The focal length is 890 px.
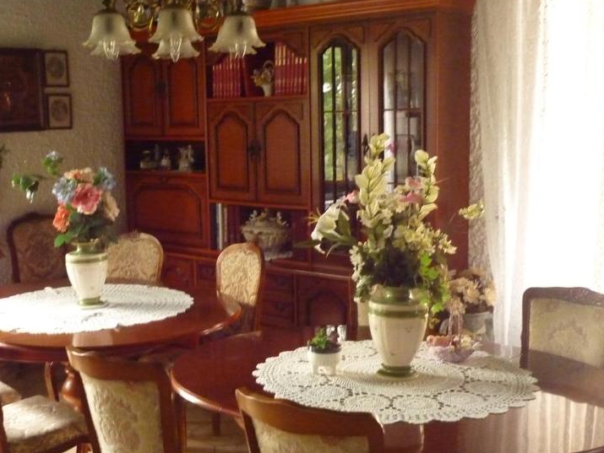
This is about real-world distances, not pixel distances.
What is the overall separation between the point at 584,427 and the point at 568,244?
79.0 inches

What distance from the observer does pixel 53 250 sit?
5329mm

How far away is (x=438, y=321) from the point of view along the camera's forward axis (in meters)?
3.10

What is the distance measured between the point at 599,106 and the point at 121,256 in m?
2.36

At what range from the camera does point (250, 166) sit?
16.0ft

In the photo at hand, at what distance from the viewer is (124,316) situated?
3.42m

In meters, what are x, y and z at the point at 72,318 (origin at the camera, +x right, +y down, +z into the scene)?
(-0.89, 0.36, 3.40)

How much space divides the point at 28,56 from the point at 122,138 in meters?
0.86

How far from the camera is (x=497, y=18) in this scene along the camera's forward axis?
412 cm

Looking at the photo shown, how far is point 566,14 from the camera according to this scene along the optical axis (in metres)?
3.94

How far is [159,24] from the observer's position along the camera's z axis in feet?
9.72

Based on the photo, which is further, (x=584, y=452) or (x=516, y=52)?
(x=516, y=52)

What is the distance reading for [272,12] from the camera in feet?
15.1

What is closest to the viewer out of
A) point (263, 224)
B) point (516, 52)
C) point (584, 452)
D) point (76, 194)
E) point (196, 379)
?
point (584, 452)

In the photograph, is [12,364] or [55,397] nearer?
[55,397]

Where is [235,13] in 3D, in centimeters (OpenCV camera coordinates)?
(-23, -72, 303)

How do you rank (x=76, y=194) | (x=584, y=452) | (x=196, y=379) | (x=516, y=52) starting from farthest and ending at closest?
(x=516, y=52)
(x=76, y=194)
(x=196, y=379)
(x=584, y=452)

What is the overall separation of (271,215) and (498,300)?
4.73 feet

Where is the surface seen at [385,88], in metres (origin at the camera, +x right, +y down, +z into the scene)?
(0.40, -0.66, 4.28)

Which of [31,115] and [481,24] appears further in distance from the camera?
[31,115]

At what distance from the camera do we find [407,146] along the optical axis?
425 cm

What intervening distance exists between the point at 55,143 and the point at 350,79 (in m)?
2.10

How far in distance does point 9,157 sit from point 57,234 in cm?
54
